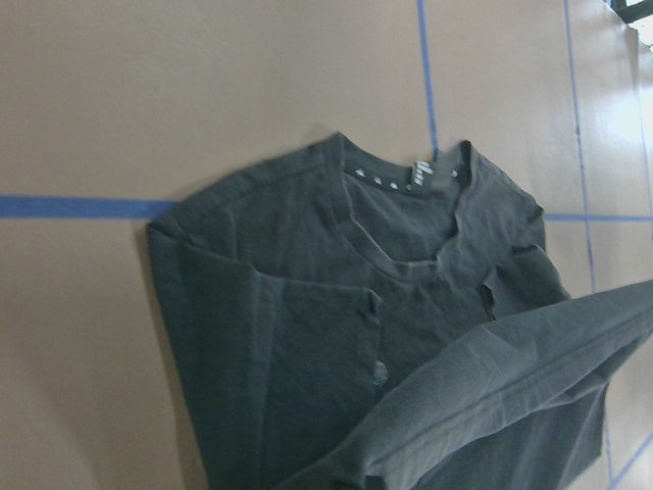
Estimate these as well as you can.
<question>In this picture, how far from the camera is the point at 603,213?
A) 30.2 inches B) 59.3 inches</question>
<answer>A</answer>
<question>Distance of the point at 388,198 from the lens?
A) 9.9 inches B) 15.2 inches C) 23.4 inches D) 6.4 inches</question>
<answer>B</answer>
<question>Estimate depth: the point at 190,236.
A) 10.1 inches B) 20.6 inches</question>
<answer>A</answer>
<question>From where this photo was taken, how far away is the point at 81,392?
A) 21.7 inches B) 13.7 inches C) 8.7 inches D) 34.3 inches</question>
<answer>C</answer>
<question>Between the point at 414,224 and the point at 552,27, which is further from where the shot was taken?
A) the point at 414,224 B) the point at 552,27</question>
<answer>B</answer>
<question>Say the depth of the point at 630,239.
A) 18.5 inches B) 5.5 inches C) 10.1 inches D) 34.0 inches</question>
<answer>D</answer>
